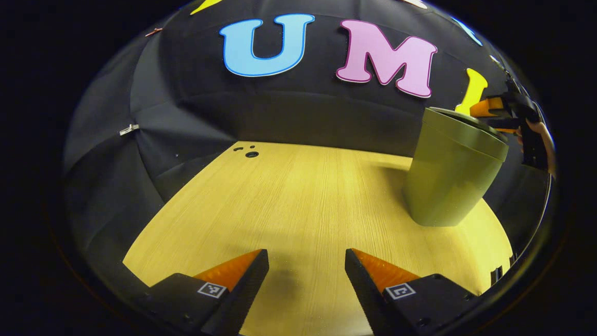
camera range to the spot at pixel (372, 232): 31.2 centimetres
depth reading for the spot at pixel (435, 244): 25.7 centimetres
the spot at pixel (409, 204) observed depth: 35.7 centimetres
